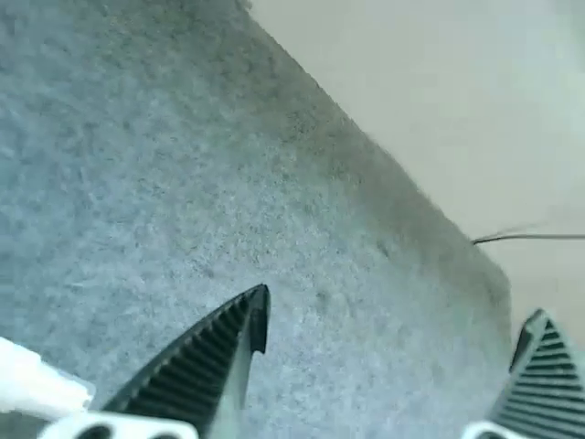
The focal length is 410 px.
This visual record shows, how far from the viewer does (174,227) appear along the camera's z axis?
240mm

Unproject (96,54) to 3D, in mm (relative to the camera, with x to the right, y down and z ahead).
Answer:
(-123, -99, 248)

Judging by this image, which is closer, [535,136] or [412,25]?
[412,25]

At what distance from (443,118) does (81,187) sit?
13.02 inches

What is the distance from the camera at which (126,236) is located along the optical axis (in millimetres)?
218

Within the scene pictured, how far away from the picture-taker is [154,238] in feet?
0.751

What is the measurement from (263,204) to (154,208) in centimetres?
8.2

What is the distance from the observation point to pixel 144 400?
0.261ft

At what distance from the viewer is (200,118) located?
0.286 metres

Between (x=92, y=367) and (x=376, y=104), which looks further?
(x=376, y=104)

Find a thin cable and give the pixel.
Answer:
(530, 236)

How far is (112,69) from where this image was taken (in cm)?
25.2

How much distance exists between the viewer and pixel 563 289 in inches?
21.36

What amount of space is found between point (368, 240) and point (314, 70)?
0.556 ft

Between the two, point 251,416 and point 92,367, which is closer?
point 92,367

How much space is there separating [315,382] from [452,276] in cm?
23.9

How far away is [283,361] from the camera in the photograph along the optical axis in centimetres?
25.3

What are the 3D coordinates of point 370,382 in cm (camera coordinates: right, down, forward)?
(4.9, 11.6, 29.5)
